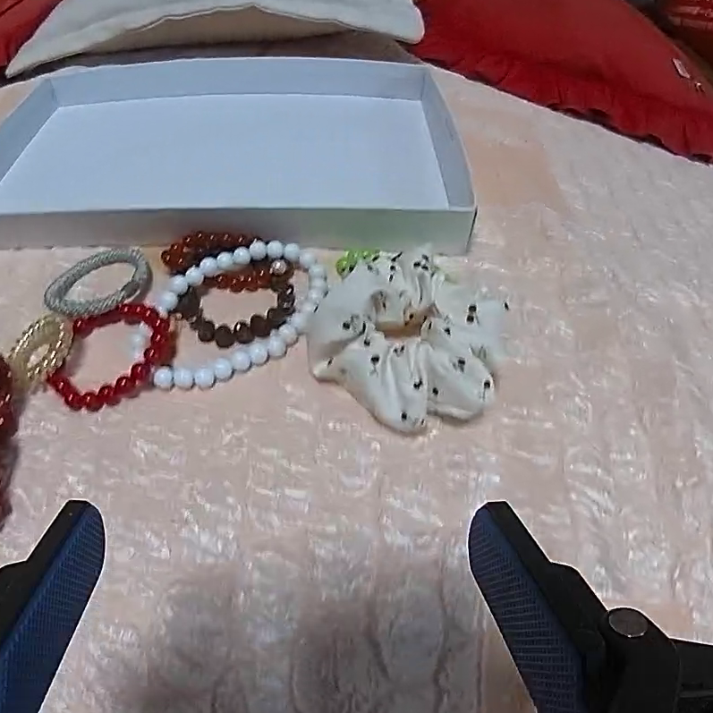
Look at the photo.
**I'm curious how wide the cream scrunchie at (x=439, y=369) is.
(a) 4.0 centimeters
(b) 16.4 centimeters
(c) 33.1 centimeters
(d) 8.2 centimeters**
d

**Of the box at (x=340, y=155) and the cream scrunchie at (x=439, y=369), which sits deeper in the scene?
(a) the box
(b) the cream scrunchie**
a

